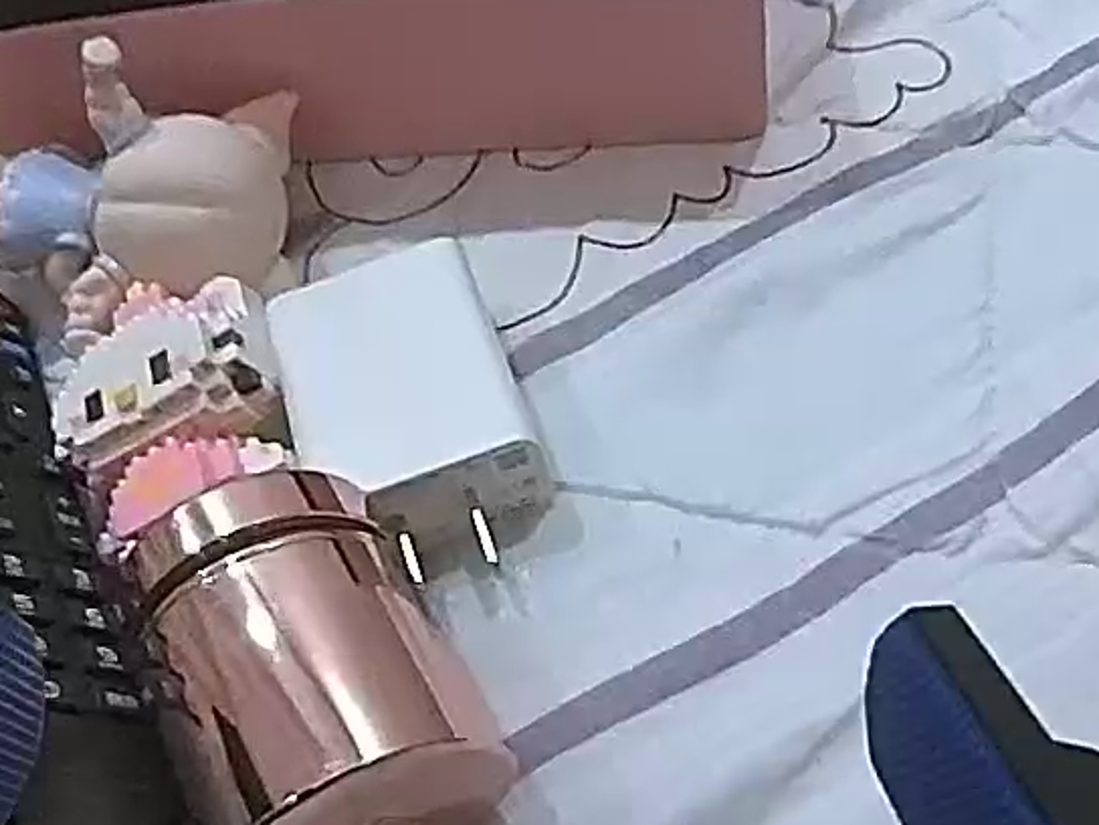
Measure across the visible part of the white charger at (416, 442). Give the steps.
Real size ~ 5.4 cm
Opposite edges: (346, 270), (457, 543)
Size in pixels = sqrt((457 - 346)**2 + (543 - 270)**2) = 295 px
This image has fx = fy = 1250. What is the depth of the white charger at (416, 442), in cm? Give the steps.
Depth = focal length * real size / size in pixels = 1250 * 5.4 / 295 = 22.9 cm
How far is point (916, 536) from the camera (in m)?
0.193
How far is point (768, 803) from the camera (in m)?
0.171
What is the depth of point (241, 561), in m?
0.173
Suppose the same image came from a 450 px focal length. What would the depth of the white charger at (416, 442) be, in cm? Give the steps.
Depth = focal length * real size / size in pixels = 450 * 5.4 / 295 = 8.2 cm
